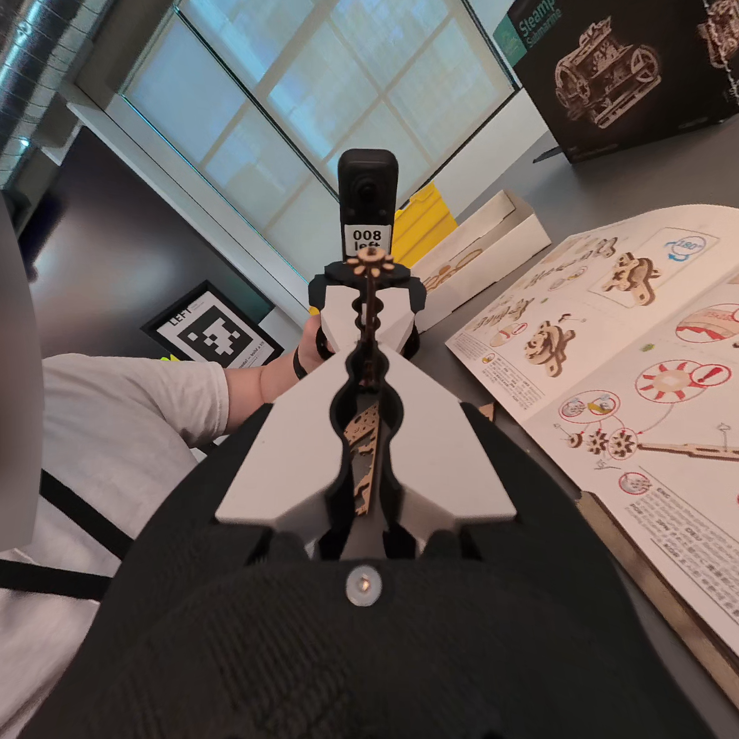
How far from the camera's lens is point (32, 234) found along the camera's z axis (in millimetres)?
1347

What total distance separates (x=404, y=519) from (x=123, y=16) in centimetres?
365.8

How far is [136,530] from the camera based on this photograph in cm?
27.4

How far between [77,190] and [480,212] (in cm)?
169.5

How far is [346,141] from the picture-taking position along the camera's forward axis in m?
2.551

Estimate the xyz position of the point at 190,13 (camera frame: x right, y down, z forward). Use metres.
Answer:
(-1.280, -2.548, 2.220)

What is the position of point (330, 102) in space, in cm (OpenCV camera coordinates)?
(-30.8, -210.8, 244.5)

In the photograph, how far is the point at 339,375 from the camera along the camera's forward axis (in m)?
0.108

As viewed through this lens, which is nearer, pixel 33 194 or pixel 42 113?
pixel 42 113

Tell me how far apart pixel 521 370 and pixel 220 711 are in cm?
17.9

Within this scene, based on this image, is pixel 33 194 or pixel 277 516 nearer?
pixel 277 516

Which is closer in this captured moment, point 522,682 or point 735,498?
point 522,682

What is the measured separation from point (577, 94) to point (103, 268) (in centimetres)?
179.0

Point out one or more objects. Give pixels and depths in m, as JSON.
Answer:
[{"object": "black model box", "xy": [624, 72], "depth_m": 0.254}]

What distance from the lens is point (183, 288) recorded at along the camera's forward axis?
1444mm

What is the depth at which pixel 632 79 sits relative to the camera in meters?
0.252

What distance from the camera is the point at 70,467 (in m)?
0.273

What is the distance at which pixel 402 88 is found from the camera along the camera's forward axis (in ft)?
7.919
